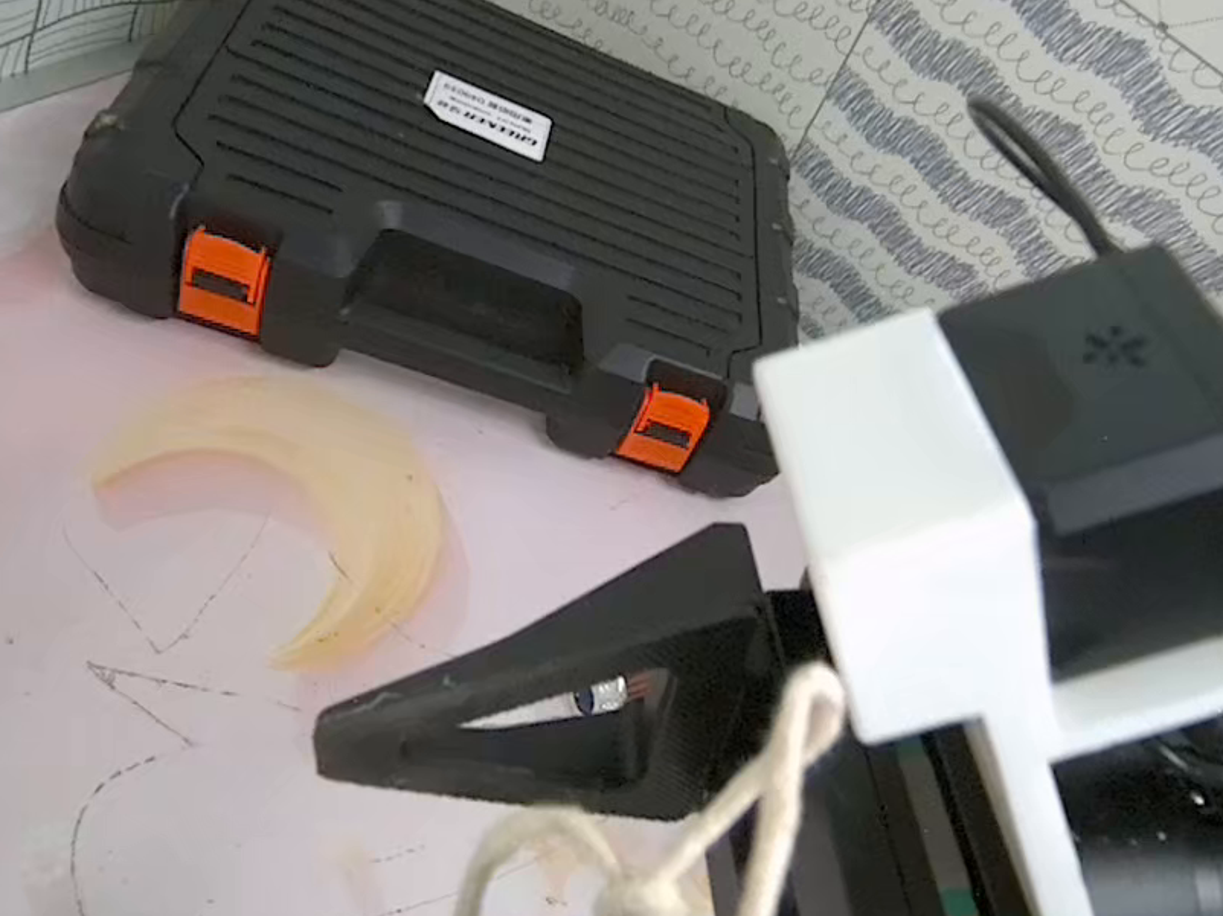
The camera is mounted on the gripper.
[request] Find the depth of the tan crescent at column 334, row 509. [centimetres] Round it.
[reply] 49
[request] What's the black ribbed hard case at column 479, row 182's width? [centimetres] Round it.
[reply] 36
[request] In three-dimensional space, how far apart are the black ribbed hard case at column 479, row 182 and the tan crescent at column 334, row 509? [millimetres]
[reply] 180
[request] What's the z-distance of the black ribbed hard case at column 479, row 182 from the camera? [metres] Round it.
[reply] 0.55
